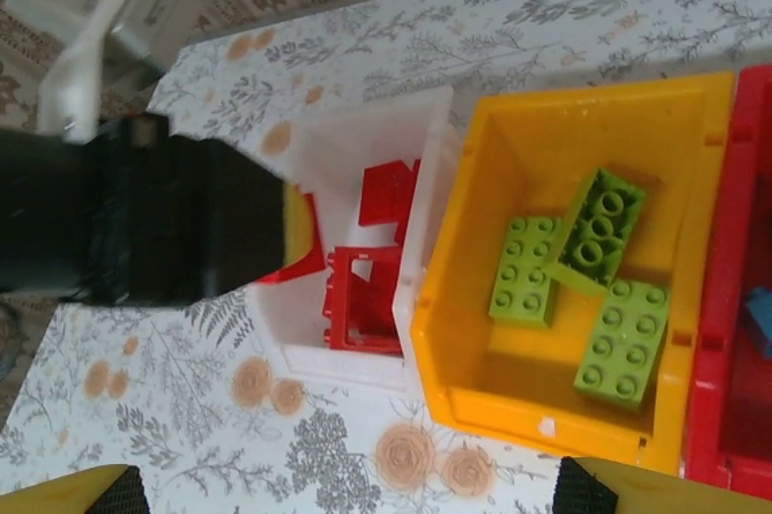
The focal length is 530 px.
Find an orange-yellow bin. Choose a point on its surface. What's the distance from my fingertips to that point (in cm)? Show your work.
Where the fingertips would meet: at (350, 486), depth ≈ 9.3 cm
Orange-yellow bin: at (448, 298), depth ≈ 27.7 cm
Forward = object depth − fingertip depth = 27.7 − 9.3 = 18.4 cm
Right of the fingertips ≈ 5.4 cm
Down from the fingertips ≈ -2.9 cm
Total distance = √(forward² + right² + down²) = √(18.4² + 5.4² + (-2.9)²) = 19.4 cm
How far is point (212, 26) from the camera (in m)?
0.687
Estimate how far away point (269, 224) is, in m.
0.208
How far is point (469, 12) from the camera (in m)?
0.434
